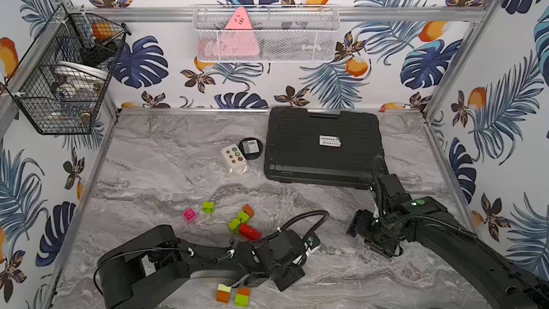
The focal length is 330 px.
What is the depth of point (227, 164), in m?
1.06
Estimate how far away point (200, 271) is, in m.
0.52
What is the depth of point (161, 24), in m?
0.95
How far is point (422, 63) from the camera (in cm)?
111.5
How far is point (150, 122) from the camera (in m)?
1.21
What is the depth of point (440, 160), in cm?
114.4
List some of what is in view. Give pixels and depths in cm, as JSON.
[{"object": "lime green lego brick", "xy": [241, 301], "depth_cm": 80.8}, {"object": "black wire basket", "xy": [59, 86], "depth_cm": 85.7}, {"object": "pink triangle card", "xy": [237, 40], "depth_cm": 92.5}, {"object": "black round tape measure", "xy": [251, 147], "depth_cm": 111.3}, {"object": "white remote control", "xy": [233, 159], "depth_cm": 105.8}, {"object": "black plastic tool case", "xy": [298, 146], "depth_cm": 105.2}]
